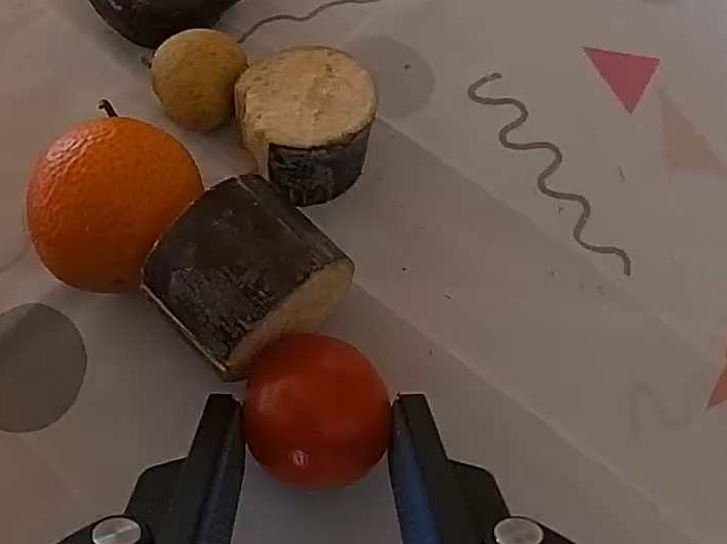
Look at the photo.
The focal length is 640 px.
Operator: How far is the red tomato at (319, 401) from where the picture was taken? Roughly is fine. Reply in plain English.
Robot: Approximately 110 mm.
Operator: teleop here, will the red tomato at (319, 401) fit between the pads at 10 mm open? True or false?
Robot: False.
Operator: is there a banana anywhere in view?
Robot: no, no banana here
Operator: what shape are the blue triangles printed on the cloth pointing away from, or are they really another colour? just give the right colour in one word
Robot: red
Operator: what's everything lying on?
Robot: it's all on a pale cloth or sheet printed with triangles, dots and squiggly lines.
